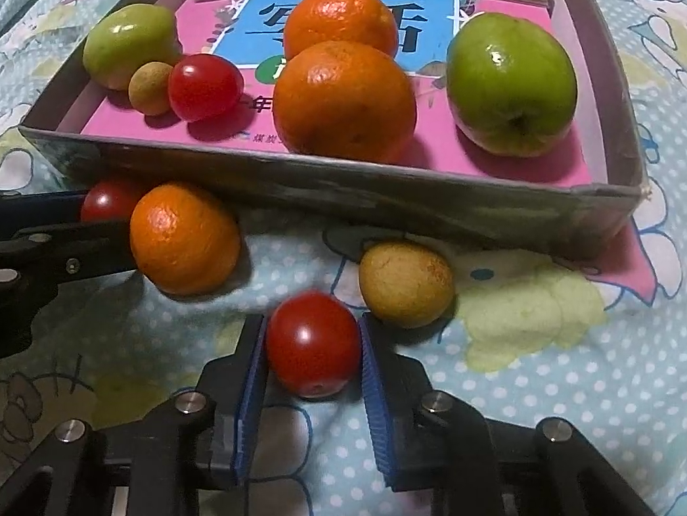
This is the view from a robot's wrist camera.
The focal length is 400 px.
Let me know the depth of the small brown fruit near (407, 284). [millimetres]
The depth is 103 millimetres.
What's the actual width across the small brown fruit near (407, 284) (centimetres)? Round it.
It measures about 3 centimetres.
